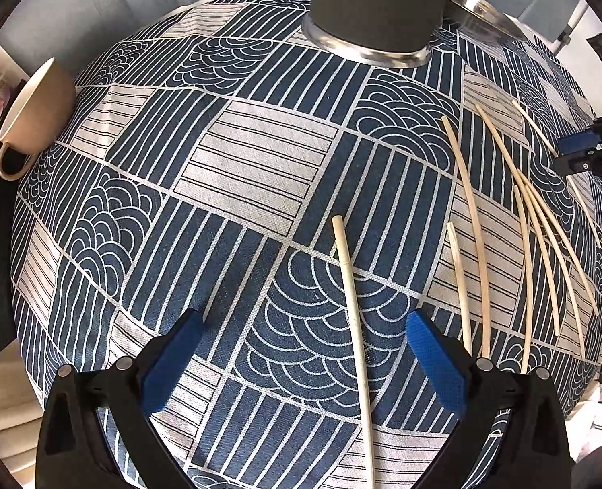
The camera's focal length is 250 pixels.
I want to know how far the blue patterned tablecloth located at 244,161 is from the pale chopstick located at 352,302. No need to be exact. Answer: My estimate is 4 in.
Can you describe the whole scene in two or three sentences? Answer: A gripper with two blue-padded fingers hovers over a table covered with a navy and white patterned cloth. One thin pale stick lies between the fingers, and more are scattered to the right. A dark pot with a shiny base stands at the top, and a tan cup is at the left edge.
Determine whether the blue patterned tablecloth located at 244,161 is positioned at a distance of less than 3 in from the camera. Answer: No.
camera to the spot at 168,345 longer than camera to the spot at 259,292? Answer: No.
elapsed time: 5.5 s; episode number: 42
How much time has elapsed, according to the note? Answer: The elapsed time is 5.5 s.
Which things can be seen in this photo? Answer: There are thin pale sticks, a patterned cloth, a dark pot, a tan cup and black gripper fingers with blue pads.
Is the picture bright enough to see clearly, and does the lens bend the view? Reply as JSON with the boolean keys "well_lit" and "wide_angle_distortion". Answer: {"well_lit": true, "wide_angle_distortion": true}
